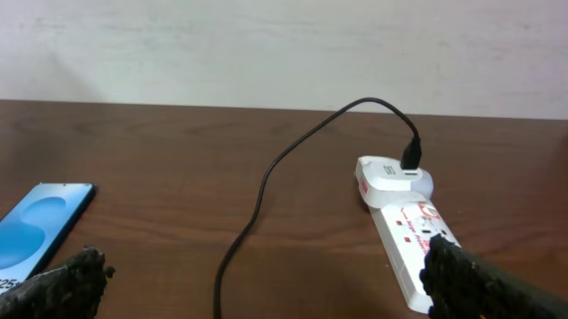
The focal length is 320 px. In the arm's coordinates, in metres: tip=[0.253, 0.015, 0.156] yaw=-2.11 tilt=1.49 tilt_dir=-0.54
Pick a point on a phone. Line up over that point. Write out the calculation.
Phone: at (16, 248)
Going straight down, the gripper lands: below the image
Offset right in the image ≈ -0.222 m
Offset up in the image ≈ 0.155 m
Image right, in the arm's axes = (cos(yaw), sin(yaw)) = (cos(-2.11), sin(-2.11)) = (-0.513, -0.858)
Image up, in the arm's axes = (-sin(yaw), cos(yaw)) = (0.858, -0.513)
Move = offset right · image right + offset up · image up = -0.222 · (-0.513, -0.858) + 0.155 · (0.858, -0.513) = (0.247, 0.111) m
Goal = tip + move = (0.253, 0.015) + (0.247, 0.111) = (0.500, 0.126) m
Distance to move = √(0.247² + 0.111²) = 0.271 m
Lined up before moving (within 0.02 m)? 0.271 ≥ 0.02, so no
